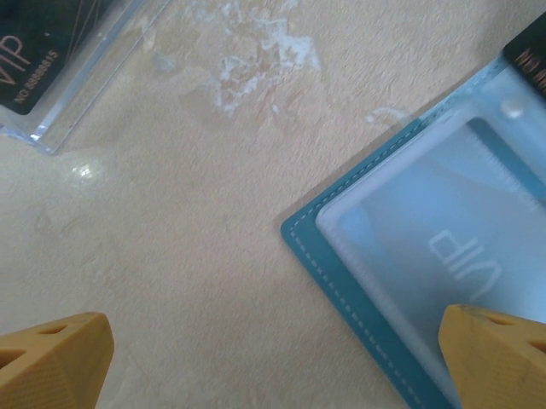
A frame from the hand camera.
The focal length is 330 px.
### Turning the picture 90 degrees clockwise into portrait, which half would hold the black card at x=524, y=53, the top or bottom?
bottom

### To crop away whatever lies beyond the dark grey VIP card at x=43, y=31, on the side opposite the black card at x=524, y=53, which edge of the image would you trim, left or right?
left

### Left or right: which direction should I push the dark grey VIP card at x=43, y=31 to close its gap with the photo's centre line?
right

